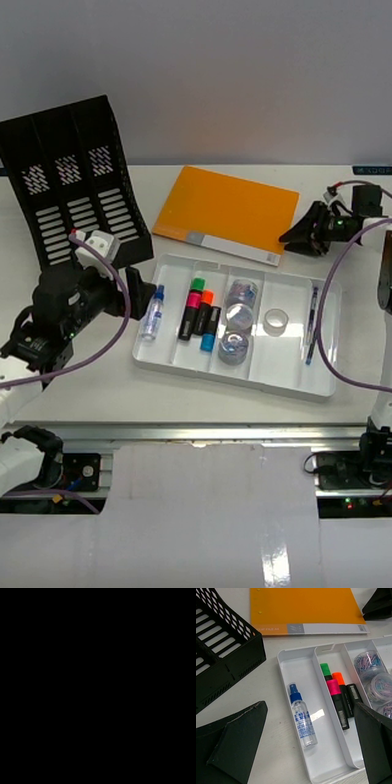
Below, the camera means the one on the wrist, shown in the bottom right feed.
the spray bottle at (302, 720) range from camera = 0.303 m
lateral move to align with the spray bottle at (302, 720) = Left 0.019 m
